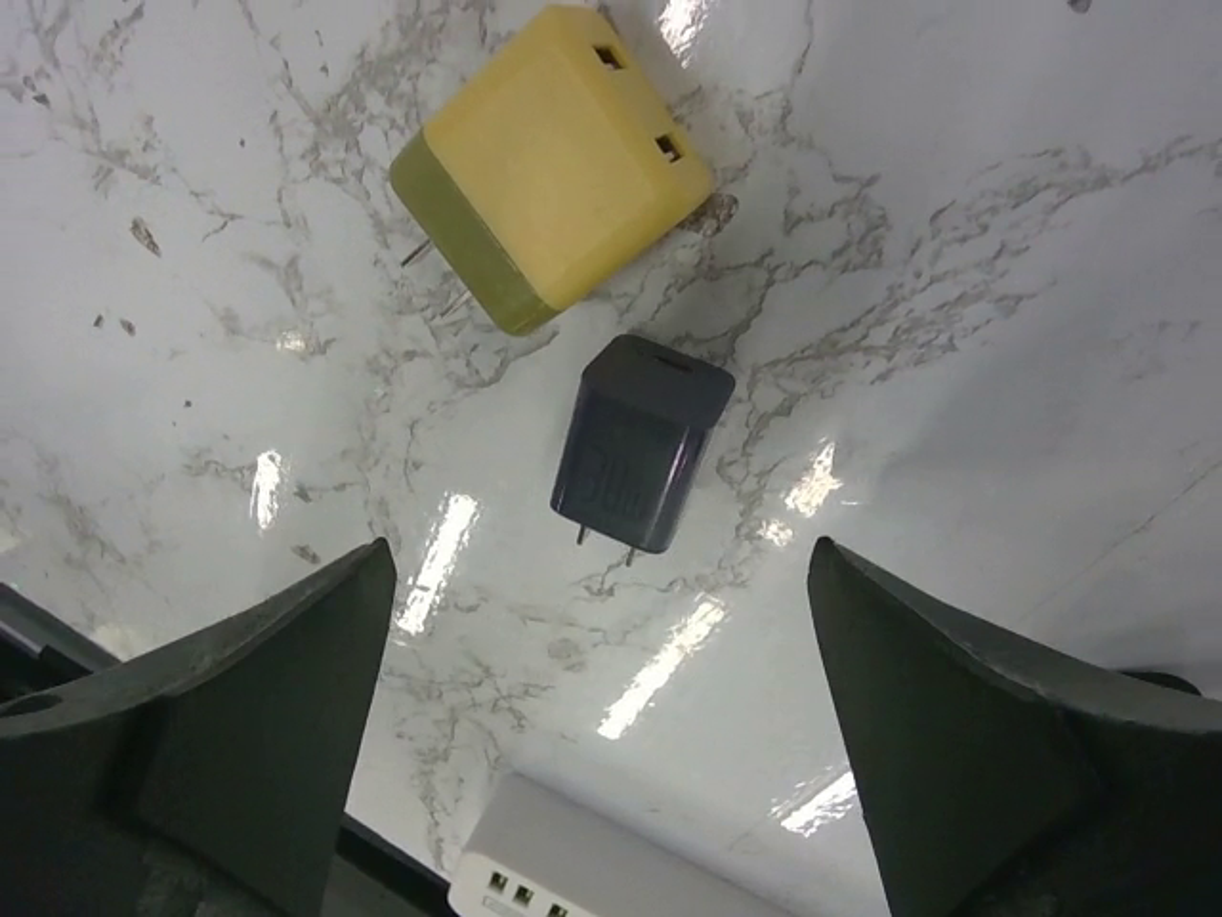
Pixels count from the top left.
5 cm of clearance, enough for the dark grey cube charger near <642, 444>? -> yes
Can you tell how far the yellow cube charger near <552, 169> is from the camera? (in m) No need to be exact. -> Relative to the camera, the yellow cube charger near <552, 169> sits at a depth of 0.13 m.
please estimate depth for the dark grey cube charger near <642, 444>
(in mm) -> The dark grey cube charger near <642, 444> appears at a camera distance of 144 mm.
